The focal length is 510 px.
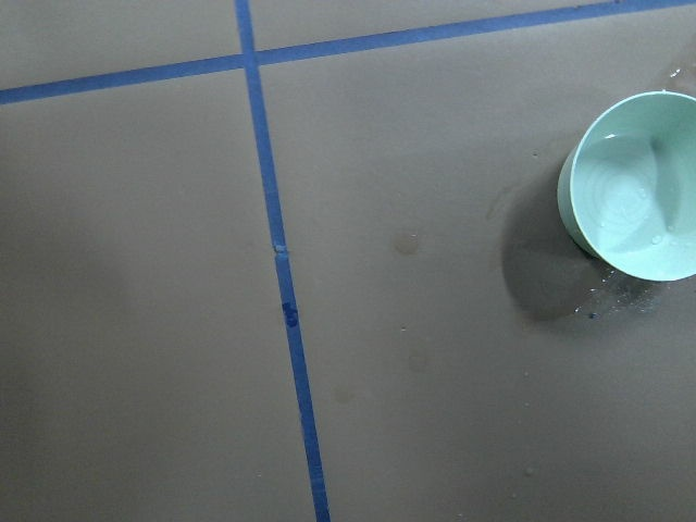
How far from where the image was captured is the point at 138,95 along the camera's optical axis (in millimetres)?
347

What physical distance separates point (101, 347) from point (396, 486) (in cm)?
22.7

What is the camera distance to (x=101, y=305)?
348mm

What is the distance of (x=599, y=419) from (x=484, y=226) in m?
0.161

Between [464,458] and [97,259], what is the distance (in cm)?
29.2

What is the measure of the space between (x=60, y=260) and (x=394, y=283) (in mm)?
230

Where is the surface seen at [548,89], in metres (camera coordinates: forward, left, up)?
(0.357, -0.141, 0.123)

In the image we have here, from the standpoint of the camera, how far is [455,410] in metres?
0.358

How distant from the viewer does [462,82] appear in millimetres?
355

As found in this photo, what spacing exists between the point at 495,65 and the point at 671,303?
212mm

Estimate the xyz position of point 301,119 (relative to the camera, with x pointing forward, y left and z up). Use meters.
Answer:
(0.351, 0.032, 0.101)

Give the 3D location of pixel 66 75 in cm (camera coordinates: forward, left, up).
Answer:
(34.5, 19.2, 12.9)

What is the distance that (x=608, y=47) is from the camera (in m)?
0.358

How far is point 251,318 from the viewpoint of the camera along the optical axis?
0.352 m

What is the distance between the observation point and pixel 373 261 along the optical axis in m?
0.355

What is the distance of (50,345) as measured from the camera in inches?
13.66

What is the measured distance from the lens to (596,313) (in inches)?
14.19

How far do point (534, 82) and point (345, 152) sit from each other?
14.3 centimetres
